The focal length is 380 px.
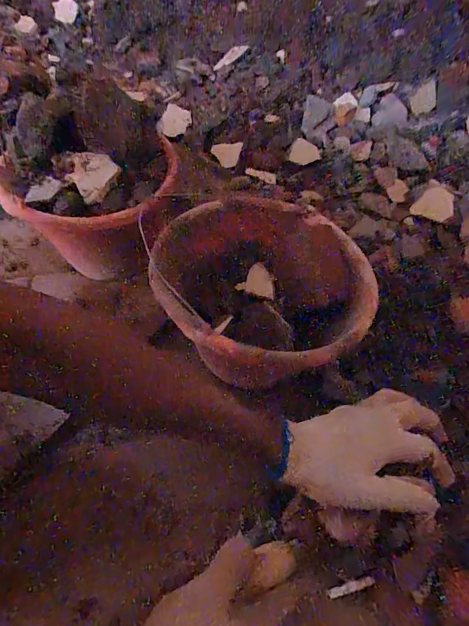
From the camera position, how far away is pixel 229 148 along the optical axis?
0.742 m

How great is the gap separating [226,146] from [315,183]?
0.202m

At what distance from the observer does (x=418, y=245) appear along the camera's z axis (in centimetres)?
53.6

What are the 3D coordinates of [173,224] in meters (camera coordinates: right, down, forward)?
(-0.079, -0.113, 0.483)

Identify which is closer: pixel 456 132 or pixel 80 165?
pixel 80 165

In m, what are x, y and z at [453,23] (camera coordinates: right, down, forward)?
(0.441, -0.585, 0.761)

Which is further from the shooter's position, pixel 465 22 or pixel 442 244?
pixel 465 22

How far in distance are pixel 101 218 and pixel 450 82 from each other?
29.42 inches

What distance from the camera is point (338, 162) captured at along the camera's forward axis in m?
0.691

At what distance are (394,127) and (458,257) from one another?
35.5cm

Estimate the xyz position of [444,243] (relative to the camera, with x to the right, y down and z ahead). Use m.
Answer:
(0.297, -0.098, 0.533)

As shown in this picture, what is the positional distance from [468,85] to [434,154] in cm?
19.9

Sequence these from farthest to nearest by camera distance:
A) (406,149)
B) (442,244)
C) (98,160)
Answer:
(406,149) > (442,244) > (98,160)

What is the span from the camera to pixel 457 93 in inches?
29.10

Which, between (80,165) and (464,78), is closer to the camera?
(80,165)

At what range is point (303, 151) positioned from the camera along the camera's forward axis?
716 millimetres

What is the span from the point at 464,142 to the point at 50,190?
0.714 meters

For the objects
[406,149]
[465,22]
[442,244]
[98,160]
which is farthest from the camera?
[465,22]

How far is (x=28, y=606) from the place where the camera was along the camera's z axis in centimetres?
39.5

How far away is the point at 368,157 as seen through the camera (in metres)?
0.674

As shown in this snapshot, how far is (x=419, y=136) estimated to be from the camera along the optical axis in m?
0.703

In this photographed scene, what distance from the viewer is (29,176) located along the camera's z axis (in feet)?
1.565

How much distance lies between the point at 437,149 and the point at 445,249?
0.265 metres
